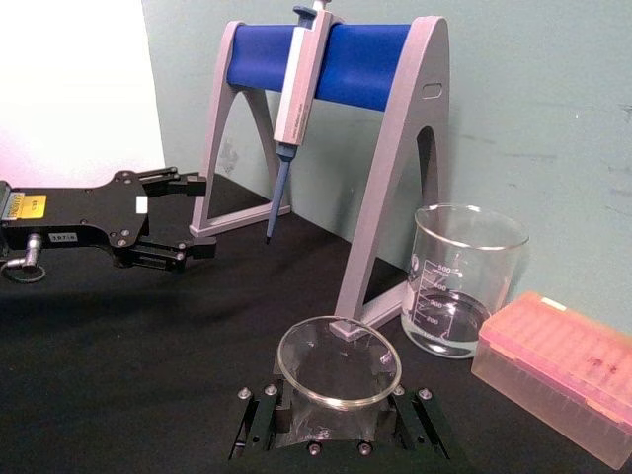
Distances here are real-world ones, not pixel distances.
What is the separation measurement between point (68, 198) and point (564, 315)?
415 millimetres

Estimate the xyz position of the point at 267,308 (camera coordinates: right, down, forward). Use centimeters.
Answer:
(-4.9, 7.5, 40.7)

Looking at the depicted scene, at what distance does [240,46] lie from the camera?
46.3 centimetres

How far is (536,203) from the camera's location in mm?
350

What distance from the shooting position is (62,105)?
2.818 ft

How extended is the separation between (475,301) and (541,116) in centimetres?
16.8

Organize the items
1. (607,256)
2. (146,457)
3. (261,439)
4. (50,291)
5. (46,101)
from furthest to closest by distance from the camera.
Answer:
(46,101), (50,291), (607,256), (146,457), (261,439)

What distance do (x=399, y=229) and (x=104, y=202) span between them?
1.071 feet

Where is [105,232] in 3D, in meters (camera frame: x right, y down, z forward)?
(-0.154, -0.003, 0.286)

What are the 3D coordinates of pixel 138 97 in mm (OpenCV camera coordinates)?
(-432, -346, 954)

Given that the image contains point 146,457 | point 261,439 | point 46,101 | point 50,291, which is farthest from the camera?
point 46,101

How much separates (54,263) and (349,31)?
425 mm

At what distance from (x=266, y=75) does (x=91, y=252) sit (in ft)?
1.020

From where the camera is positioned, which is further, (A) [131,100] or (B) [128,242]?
(A) [131,100]

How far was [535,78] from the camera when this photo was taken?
32.4cm

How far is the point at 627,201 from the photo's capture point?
29.9 centimetres

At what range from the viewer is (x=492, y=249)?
0.297 m

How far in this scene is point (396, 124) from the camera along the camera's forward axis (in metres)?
0.304

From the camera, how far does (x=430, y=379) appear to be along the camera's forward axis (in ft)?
1.080

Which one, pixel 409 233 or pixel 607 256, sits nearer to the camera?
pixel 607 256

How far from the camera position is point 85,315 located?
1.253ft

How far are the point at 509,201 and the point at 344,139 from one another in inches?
8.98

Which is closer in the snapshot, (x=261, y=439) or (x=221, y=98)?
(x=261, y=439)
